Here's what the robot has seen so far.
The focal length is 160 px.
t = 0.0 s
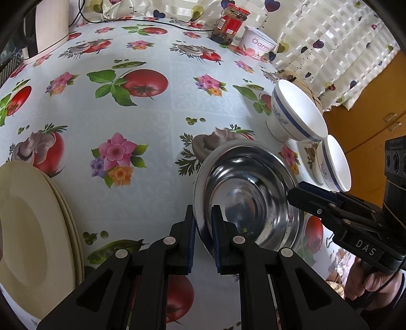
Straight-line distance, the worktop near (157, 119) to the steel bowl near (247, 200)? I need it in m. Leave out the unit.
0.136
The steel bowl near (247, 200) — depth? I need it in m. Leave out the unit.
0.164
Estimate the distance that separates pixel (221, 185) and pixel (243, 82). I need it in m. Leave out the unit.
0.229
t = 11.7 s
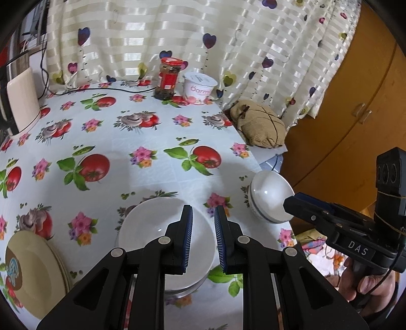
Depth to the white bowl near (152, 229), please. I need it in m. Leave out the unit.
0.162
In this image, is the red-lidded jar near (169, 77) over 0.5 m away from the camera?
No
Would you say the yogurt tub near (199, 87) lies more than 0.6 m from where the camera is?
No
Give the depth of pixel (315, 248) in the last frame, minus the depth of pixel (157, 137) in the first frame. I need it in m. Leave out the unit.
0.464
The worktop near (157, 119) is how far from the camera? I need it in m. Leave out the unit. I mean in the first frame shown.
0.166
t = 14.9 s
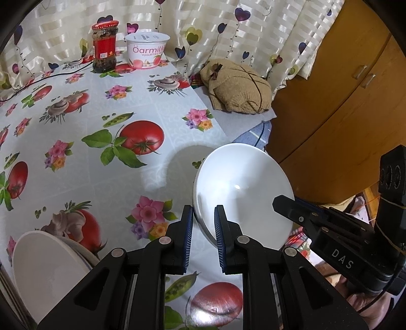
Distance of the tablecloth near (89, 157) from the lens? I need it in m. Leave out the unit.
0.175
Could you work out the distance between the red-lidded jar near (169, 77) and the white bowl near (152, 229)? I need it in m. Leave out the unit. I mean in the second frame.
0.409
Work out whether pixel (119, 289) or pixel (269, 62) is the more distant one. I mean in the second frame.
pixel (269, 62)
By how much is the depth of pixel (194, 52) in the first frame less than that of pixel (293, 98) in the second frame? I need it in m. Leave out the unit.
0.456
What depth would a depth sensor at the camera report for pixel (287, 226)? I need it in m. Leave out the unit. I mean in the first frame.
0.142
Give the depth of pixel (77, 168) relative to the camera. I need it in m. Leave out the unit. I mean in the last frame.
0.163
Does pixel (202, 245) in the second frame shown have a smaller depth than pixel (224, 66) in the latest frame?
Yes
